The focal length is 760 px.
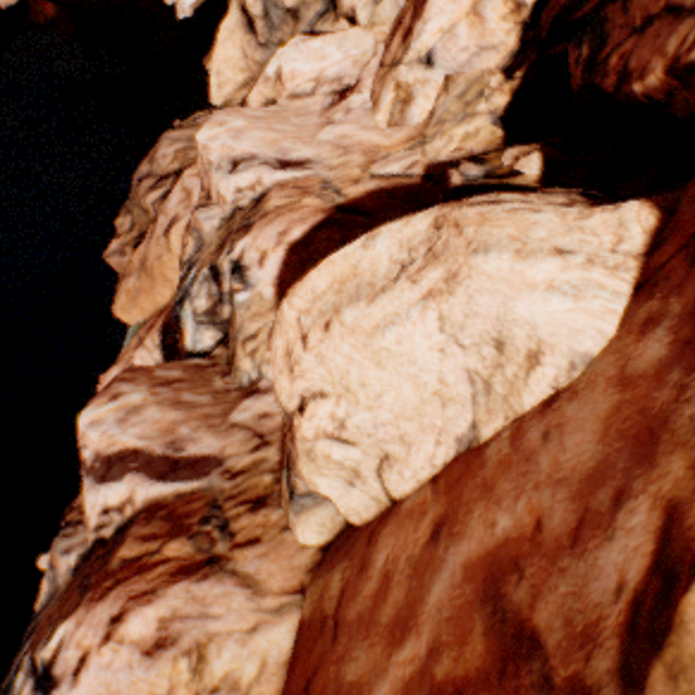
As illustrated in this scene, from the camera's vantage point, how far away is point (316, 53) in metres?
11.6

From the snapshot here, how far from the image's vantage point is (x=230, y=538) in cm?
625

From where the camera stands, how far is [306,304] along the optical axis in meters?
5.33

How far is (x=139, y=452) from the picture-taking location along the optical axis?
749 centimetres

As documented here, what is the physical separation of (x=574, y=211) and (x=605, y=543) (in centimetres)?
245

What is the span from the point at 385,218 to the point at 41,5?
1676 centimetres

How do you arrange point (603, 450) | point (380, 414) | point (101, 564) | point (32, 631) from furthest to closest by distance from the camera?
point (32, 631)
point (101, 564)
point (380, 414)
point (603, 450)

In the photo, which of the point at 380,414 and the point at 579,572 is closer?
the point at 579,572

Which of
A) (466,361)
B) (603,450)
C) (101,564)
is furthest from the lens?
(101,564)

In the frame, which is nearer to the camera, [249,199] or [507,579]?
[507,579]

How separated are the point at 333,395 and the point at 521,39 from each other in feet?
20.6

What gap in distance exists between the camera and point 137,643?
5.66 meters

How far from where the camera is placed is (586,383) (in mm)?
4346

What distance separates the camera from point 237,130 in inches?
410

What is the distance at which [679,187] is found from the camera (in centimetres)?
515

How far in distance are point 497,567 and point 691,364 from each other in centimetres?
144

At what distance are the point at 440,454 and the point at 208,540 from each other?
217 cm

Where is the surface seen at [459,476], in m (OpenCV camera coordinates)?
(0.73, 0.79, 4.91)

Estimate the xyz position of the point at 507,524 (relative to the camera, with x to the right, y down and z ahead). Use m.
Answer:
(0.88, 0.94, 4.22)

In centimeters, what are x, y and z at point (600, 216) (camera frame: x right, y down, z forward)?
(173, -90, 497)

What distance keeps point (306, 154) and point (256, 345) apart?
311 cm

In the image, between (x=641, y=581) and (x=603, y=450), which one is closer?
(x=641, y=581)

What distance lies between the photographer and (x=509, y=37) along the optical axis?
30.4 ft
